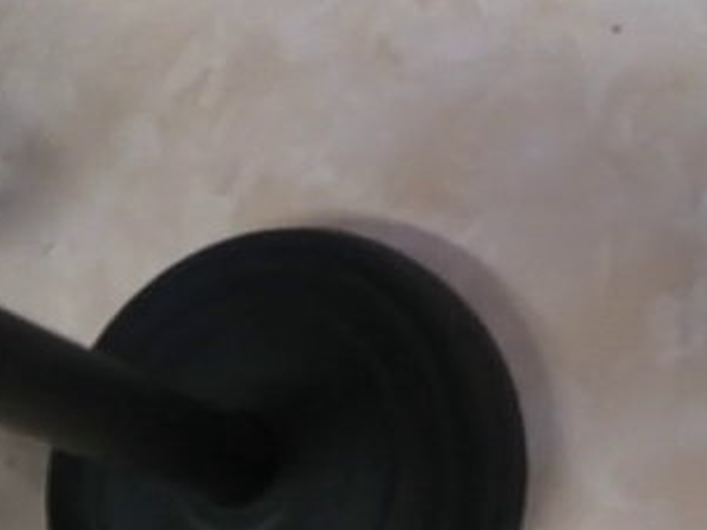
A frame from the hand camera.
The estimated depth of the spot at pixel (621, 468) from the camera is 9.3 inches.
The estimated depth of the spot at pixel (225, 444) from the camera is 9.1 inches.
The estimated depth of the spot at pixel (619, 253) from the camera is 9.9 inches.
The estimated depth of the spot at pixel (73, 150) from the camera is 12.9 inches.
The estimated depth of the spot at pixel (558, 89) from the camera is 10.7 inches.
